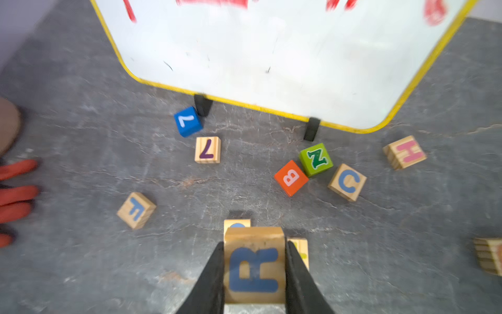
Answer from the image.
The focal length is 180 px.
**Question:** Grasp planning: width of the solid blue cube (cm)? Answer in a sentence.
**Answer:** The true width of the solid blue cube is 2.9 centimetres.

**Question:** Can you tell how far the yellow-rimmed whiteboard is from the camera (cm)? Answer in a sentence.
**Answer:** Seen from the camera, the yellow-rimmed whiteboard lies at a depth of 16.5 centimetres.

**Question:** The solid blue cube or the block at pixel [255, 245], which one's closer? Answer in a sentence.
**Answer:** From the camera's viewpoint, the closer of the block at pixel [255, 245] and the solid blue cube is the block.

